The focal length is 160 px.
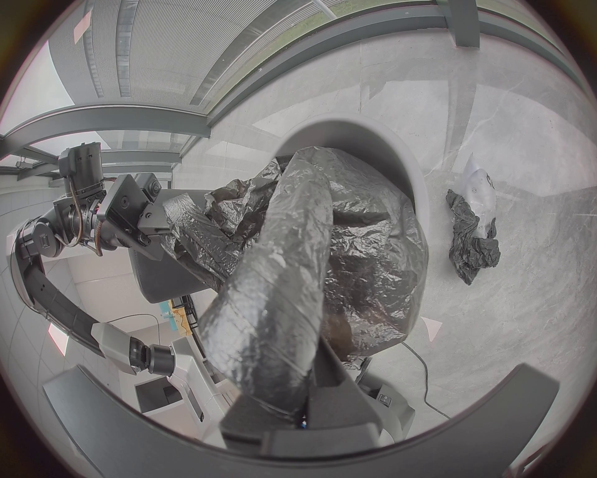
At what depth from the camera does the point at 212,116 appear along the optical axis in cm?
86.1

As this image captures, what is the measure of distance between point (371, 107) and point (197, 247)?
1.501ft

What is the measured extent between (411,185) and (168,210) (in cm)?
21.1

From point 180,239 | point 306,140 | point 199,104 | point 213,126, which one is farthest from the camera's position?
point 213,126

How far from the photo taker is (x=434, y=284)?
0.272 m

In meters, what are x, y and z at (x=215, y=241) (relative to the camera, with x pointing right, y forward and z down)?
(-0.069, 0.126, 0.001)

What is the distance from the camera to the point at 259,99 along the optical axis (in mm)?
579

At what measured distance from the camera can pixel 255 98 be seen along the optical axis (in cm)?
59.6

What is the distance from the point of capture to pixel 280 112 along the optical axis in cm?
50.4

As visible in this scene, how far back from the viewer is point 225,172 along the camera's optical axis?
849 millimetres

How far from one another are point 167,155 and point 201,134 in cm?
149.3

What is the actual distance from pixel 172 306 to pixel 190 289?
282.2cm

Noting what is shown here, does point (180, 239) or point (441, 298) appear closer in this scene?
point (180, 239)

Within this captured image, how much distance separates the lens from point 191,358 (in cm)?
30.3

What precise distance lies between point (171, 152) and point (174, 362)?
8.724ft

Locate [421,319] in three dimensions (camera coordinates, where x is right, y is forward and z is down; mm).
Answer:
(283, 290, 182)

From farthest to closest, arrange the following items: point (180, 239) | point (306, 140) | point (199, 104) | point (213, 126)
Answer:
point (213, 126)
point (199, 104)
point (306, 140)
point (180, 239)

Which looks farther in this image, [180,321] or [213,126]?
[180,321]

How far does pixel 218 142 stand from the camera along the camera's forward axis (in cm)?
90.5

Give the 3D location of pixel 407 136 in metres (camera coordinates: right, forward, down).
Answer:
(0.234, 0.269, -0.222)

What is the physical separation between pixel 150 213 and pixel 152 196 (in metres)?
0.057

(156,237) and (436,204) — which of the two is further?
(436,204)

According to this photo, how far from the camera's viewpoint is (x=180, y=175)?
2.039 metres
